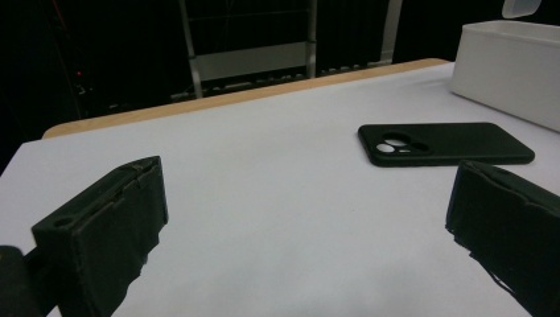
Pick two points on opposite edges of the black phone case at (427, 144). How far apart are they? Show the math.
Real size ≈ 16.7 cm
Edges: (362, 144), (523, 144)
Size in the image = 523 - 362 = 161 px
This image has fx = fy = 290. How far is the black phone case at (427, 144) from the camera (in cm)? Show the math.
Depth = focal length * real size / size in the image = 290 * 16.7 / 161 = 30.1 cm
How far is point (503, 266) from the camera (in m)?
0.071
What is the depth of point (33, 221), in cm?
23.6
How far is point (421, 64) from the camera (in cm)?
63.5
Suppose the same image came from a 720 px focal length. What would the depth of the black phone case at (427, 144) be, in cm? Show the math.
Depth = focal length * real size / size in the image = 720 * 16.7 / 161 = 74.7 cm
